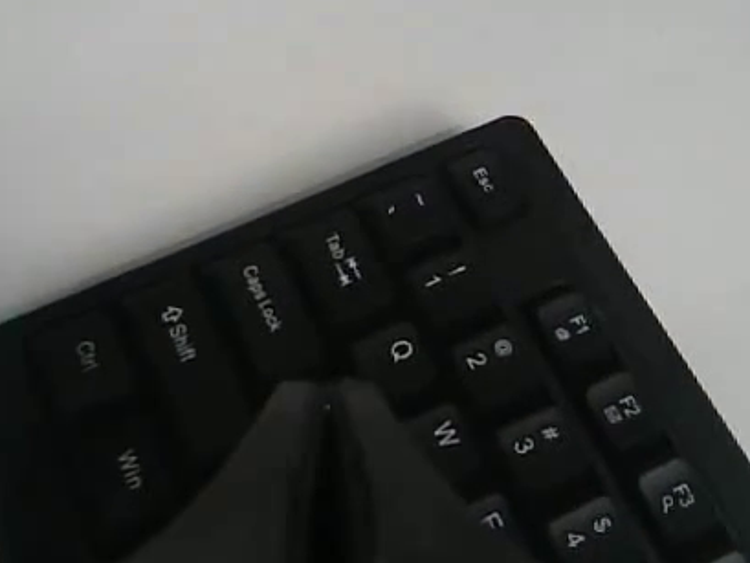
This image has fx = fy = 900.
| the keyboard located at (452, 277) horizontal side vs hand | Right |
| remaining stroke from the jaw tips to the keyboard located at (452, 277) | 3.1 in |
